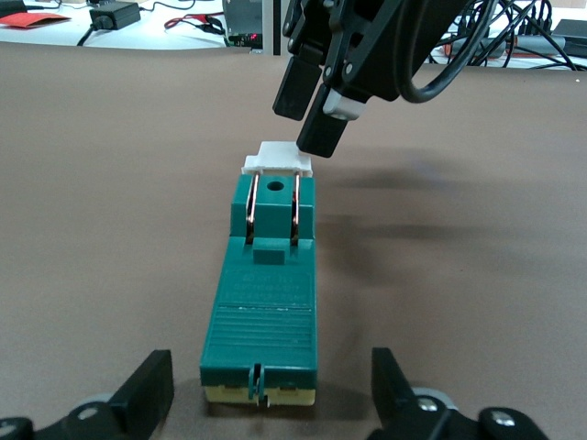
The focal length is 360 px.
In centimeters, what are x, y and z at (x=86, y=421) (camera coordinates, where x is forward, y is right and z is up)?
(10.1, -6.0, -5.7)

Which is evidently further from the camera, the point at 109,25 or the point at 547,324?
the point at 109,25

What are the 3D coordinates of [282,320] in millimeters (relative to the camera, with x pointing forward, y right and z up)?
(136, -5, -37)

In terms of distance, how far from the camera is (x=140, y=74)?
43.8cm

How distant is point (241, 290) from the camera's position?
146 millimetres

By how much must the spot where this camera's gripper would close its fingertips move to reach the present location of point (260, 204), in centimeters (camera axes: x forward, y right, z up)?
(0.3, -0.6, 7.1)

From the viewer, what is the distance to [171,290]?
0.18 metres

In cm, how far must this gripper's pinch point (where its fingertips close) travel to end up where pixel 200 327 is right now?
3.7

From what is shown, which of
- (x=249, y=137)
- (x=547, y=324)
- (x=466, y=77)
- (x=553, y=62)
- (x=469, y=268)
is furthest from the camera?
(x=553, y=62)

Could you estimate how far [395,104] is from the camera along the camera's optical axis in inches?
15.61

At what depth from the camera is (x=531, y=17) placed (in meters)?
0.61

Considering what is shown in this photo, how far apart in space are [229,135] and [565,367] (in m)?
0.28

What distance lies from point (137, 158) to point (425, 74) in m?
0.40

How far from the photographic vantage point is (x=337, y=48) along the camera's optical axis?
0.555 feet

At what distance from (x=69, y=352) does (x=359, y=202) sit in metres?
0.19

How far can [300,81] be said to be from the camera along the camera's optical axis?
0.768 ft

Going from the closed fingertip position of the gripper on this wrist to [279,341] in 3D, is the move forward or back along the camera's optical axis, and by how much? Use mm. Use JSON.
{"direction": "back", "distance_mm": 35}

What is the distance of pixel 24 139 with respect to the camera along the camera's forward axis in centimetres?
30.0

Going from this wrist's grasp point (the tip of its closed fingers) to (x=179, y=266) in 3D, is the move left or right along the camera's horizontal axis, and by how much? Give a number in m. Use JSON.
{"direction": "left", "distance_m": 0.055}

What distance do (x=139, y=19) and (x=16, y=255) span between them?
66.7cm

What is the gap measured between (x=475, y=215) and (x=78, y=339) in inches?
9.60

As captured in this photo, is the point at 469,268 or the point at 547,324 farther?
the point at 469,268

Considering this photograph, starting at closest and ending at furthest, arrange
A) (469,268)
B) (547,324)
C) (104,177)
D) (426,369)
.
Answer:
(426,369) → (547,324) → (469,268) → (104,177)

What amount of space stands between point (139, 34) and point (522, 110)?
60.1 cm

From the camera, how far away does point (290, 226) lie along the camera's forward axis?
169 millimetres

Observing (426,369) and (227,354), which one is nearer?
(227,354)

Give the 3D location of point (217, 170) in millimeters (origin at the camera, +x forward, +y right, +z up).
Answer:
(273, -60, 41)
